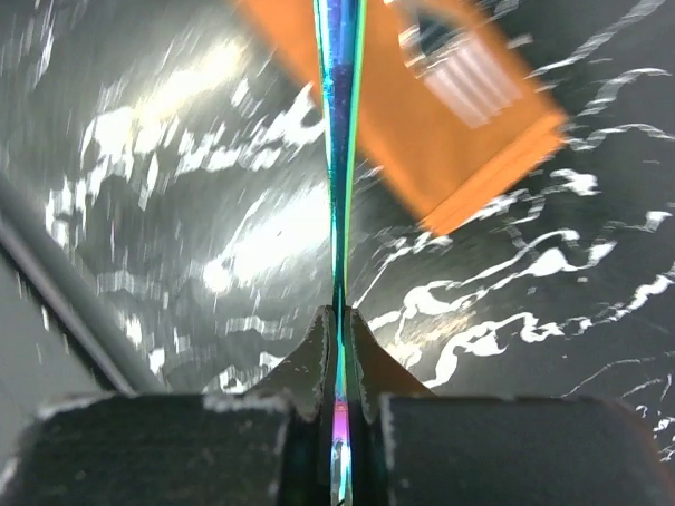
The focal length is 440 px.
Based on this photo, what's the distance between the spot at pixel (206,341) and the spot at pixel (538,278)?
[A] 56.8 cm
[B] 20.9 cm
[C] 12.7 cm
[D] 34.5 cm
B
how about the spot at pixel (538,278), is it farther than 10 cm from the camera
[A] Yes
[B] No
A
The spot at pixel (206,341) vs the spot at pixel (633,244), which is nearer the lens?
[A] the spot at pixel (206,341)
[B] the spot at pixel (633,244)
B
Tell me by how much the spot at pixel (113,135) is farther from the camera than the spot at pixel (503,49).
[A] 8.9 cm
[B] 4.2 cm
B
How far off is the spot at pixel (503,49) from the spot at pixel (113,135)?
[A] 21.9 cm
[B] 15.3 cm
A
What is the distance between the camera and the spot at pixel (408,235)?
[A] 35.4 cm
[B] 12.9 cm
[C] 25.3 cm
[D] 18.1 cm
C
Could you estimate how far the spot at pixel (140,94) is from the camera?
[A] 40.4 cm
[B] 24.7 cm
B
